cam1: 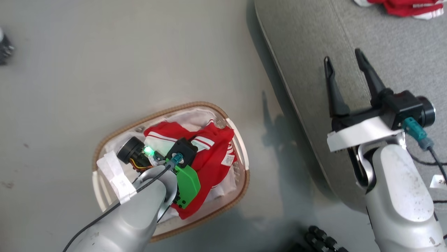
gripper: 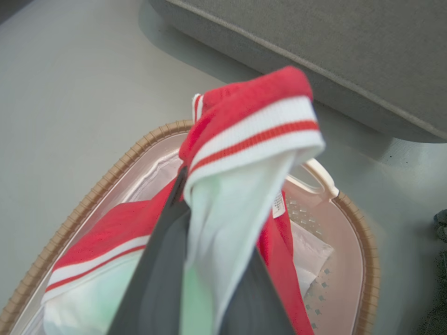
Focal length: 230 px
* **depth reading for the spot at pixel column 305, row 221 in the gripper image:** 236 mm
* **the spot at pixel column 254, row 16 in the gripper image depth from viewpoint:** 274 mm
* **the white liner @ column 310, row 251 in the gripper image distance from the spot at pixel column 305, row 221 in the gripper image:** 29 mm
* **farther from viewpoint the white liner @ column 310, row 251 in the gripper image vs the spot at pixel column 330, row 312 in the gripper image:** the white liner @ column 310, row 251 in the gripper image
